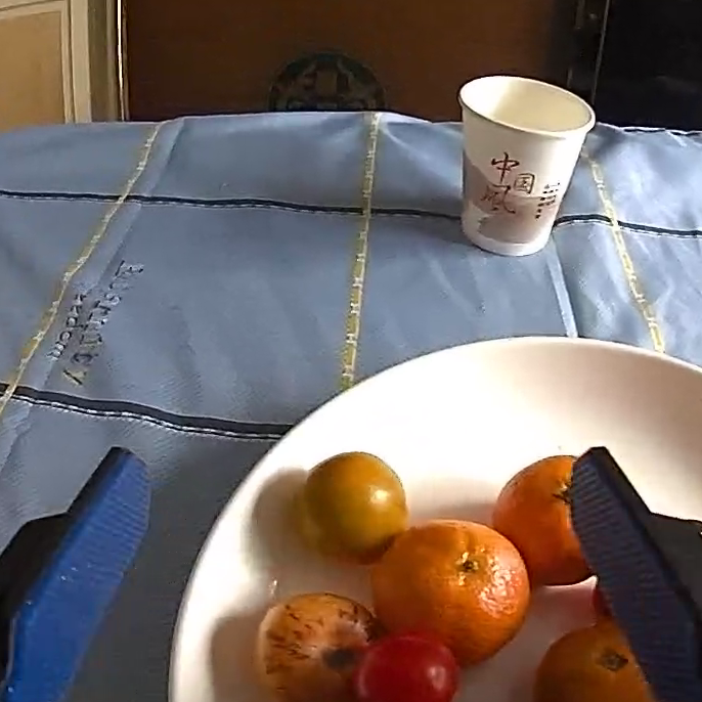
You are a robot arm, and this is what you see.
The horizontal direction the greenish-orange fruit at column 353, row 507 must move in the image to reach the white paper cup is right.
For the white paper cup to get to the red tomato at column 405, row 679, it must be dragged across the image to the left.
The horizontal direction the white plate at column 580, row 383 must move in the image to reach the red tomato at column 405, row 679 is left.
Relative to the white paper cup, the greenish-orange fruit at column 353, row 507 in camera depth is closer.
Vertical direction in the photo, the greenish-orange fruit at column 353, row 507 to the white paper cup: up.
The vertical direction in the picture that takes the white paper cup to the white plate at column 580, row 383 is down.
Camera depth of the red tomato at column 405, row 679 relative to the white plate at column 580, row 383: closer.
